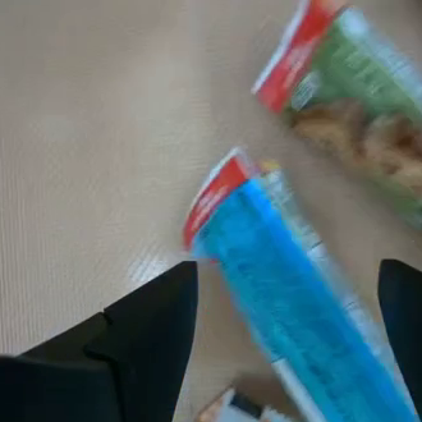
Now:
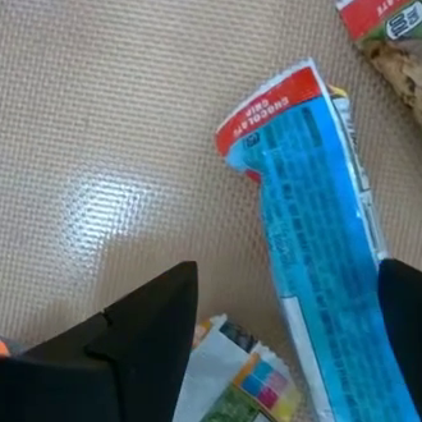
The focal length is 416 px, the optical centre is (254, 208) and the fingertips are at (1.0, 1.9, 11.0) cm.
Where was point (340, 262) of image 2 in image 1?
[311, 318]
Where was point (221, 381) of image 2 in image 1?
out of view
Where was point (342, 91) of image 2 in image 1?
[273, 166]
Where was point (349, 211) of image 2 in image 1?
[303, 271]
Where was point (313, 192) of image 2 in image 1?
[266, 263]
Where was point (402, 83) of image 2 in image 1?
[320, 142]
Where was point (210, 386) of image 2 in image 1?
out of view
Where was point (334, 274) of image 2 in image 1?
[310, 329]
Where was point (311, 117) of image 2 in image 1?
[246, 197]
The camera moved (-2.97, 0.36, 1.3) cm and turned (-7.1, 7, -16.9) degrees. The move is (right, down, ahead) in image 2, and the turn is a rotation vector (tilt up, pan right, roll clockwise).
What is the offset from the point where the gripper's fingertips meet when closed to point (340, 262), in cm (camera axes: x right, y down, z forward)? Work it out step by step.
Same point in image 1: (311, 318)
Lens distortion: small
Without the rotation = (311, 318) rotated by (7.1, -7, 16.9) degrees = (234, 269)
Parallax in x = 234 − 340 = -106 px
Pixels from centre = 234 − 254 = -20 px
Depth = (focal length × move right − pixels from centre × move ahead) / parallax = (416 × (-2.97) − (-20) × 1.3) / (-106) = (-1235.52 − (-26)) / (-106) = -1209.52 / (-106) = 11.4 cm
Right of the camera = (x − centre x) × depth / focal length = (340 − 254) × 11.4 / 416 = 2.4 cm
Down from the camera = (y − centre y) × depth / focal length = (262 − 208) × 11.4 / 416 = 1.5 cm
Offset = (right, down, depth) − fingertips = (2.4, 1.5, 11.4) − (1.0, 1.9, 11.0) = (1.4, -0.4, 0.4) cm
Would closing now pinch that exact spot? maybe
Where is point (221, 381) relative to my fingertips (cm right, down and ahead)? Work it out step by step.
Same point in image 1: out of view, so can't triangulate
Depth ≈ 11.7 cm
Right of the camera = (x − centre x) × depth / focal length = (221 − 254) × 11.7 / 416 = -0.9 cm
Down from the camera = (y − centre y) × depth / focal length = (381 − 208) × 11.7 / 416 = 4.9 cm
Offset = (right, down, depth) − fingertips = (-0.9, 4.9, 11.7) − (1.0, 1.9, 11.0) = (-1.9, 3.0, 0.7) cm
Would closing now pinch that exact spot? no
